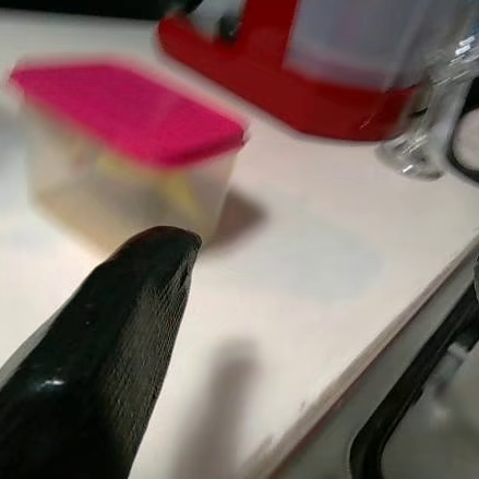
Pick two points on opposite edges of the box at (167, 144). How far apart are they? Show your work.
Actual span ≈ 10.8 cm
Endpoints: (28, 163), (245, 134)
Apparent span = sqrt((245 - 28)^2 + (163 - 134)^2) = 219 px
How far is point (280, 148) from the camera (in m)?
0.373
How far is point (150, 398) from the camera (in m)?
0.077
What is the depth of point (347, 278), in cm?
24.7
